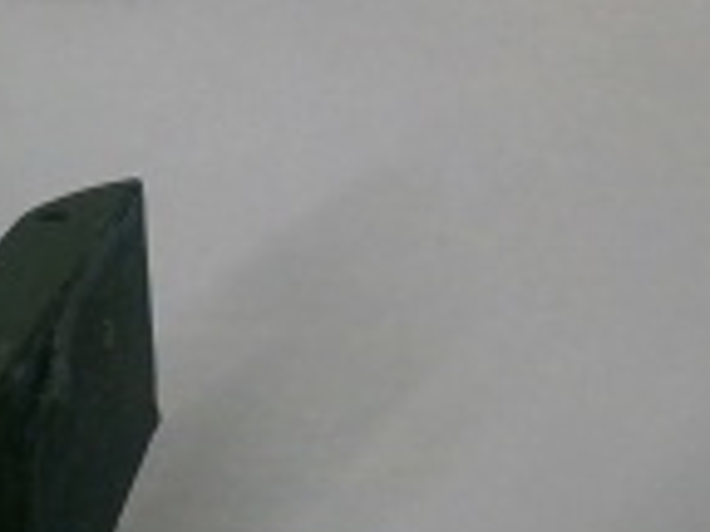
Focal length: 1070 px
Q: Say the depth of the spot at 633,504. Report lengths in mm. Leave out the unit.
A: 158
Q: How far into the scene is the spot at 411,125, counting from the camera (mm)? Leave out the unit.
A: 178
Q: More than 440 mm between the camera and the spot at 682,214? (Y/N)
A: N
